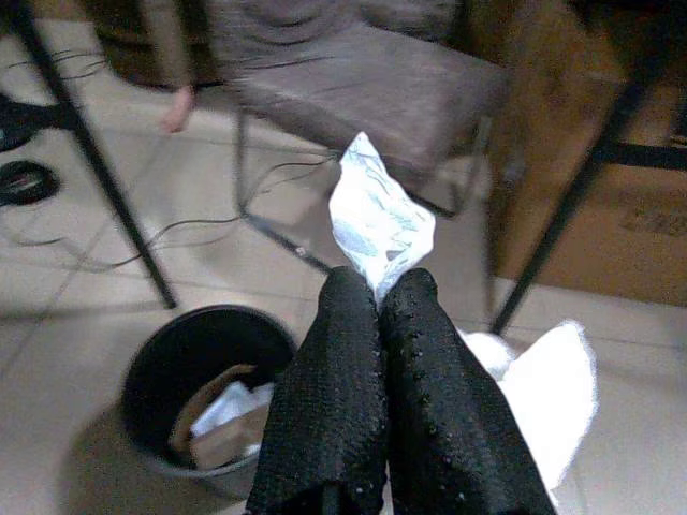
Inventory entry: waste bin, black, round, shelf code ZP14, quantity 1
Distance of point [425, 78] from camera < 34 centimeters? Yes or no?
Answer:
No.
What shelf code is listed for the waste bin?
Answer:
ZP14
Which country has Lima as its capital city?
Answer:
Lima is the capital city of Peru.
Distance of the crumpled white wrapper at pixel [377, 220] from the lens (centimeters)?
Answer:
~10.0 centimeters.
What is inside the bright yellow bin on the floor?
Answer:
The bin is black, not yellow, and it holds some white and brown scraps.
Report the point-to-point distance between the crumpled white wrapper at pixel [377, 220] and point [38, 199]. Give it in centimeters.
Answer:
~129.2 centimeters.
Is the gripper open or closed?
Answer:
The gripper is closed, with its two fingertips pinched together.
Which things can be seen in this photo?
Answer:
A chair, a bin, cables, a cardboard box, a bare foot, gripper fingers and crumpled white material
